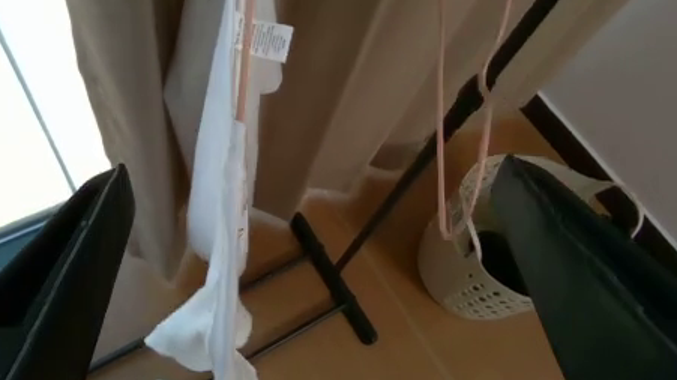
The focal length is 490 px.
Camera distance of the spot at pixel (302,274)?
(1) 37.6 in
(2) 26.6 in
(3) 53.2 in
3

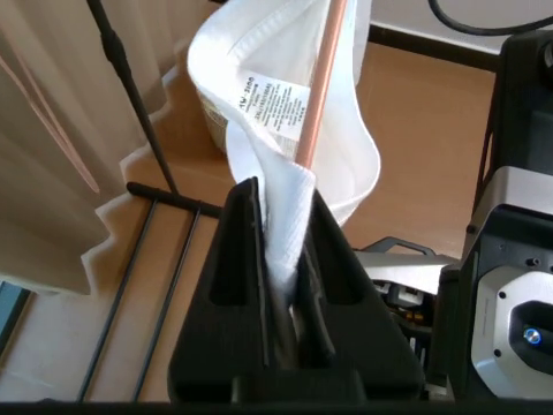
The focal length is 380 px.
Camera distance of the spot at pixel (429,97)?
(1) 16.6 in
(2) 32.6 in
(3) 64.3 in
3

